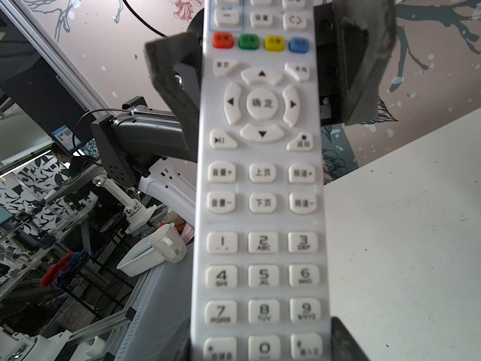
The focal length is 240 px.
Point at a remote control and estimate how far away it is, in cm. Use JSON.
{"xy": [260, 324], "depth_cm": 7.5}
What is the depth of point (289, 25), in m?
0.095
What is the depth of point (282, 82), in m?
0.092
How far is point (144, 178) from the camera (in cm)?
40.6
